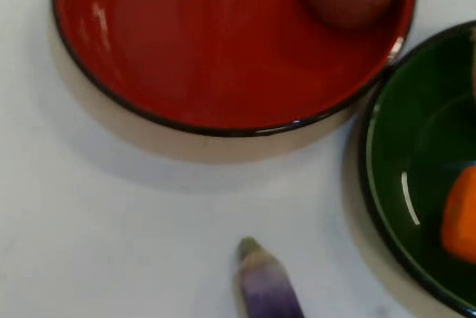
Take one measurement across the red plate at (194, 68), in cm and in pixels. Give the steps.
Actual span ≈ 20.6 cm
Edge pixels: (70, 53), (392, 53)
Apparent span = 392 − 70 = 322 px
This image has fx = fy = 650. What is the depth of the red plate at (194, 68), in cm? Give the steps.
Distance = focal length × actual span ÷ apparent span = 650 × 20.6 ÷ 322 = 41.6 cm
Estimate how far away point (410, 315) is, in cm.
39.2
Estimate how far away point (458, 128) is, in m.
0.440
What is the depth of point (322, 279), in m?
0.399
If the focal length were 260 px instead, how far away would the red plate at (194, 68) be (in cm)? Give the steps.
Distance = focal length × actual span ÷ apparent span = 260 × 20.6 ÷ 322 = 16.6 cm
